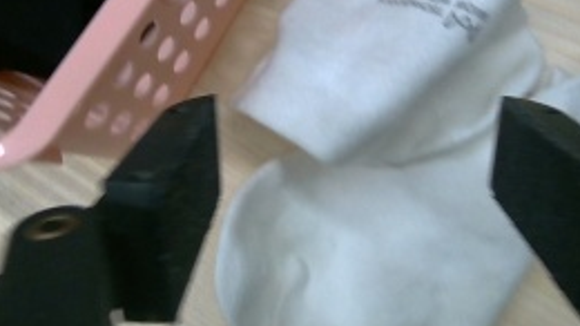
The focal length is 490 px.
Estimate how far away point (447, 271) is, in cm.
17.5
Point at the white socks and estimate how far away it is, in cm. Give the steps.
Location: (402, 168)
Edge pixels: (255, 69), (526, 270)
Apparent size = sqrt((526 - 255)^2 + (270 - 69)^2) = 337 px
Actual size: about 12.5 cm
Distance from the camera = focal length * actual size / apparent size = 490 * 12.5 / 337 = 18.2 cm
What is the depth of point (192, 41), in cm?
18.2
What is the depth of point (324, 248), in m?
0.182
